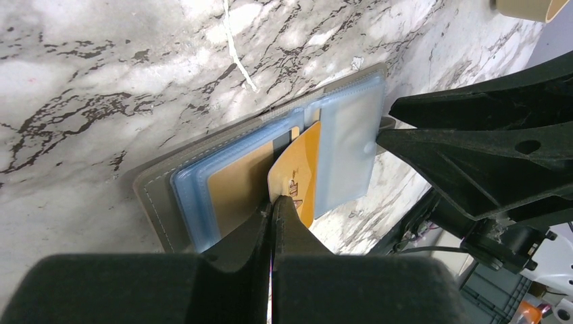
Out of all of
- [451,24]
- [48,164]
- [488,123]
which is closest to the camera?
[48,164]

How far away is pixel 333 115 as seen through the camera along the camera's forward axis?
169 mm

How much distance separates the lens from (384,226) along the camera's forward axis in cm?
37.5

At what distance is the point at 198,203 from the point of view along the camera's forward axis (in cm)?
12.5

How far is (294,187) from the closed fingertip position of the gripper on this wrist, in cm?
1.8

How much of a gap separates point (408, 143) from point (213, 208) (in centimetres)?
12.4

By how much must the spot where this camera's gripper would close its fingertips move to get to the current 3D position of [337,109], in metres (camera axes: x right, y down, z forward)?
(0.035, -0.051, 0.020)

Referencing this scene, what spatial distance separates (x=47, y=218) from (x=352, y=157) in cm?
16.5

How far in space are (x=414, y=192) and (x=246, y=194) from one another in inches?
12.46

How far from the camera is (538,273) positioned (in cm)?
36.6

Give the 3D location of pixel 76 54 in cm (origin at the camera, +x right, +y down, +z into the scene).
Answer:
(-5.7, -3.0, 7.8)

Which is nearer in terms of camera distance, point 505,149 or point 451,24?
point 505,149

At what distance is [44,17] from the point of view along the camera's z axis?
0.070m

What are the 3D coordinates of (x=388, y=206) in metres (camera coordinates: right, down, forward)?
(0.115, 0.047, 0.341)

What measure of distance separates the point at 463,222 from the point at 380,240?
150 millimetres

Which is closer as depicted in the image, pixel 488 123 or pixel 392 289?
pixel 392 289

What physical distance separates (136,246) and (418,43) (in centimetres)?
21.2

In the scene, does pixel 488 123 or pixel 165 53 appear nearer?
pixel 165 53

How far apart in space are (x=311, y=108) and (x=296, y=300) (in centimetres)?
13.1

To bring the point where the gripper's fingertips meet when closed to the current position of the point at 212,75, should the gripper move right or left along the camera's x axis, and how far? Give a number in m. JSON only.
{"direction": "left", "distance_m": 0.021}

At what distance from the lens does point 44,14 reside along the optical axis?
0.070 meters

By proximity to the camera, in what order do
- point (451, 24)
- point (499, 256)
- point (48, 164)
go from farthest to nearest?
point (499, 256) > point (451, 24) > point (48, 164)

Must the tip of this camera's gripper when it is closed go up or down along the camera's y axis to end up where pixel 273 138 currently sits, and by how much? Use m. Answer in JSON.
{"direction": "up", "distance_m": 0.032}

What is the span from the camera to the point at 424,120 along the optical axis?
0.201 meters

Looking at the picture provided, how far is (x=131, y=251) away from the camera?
0.121 metres

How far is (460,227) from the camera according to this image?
44.4cm

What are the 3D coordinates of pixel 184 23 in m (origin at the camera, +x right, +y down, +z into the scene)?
(-0.033, -0.045, 0.093)
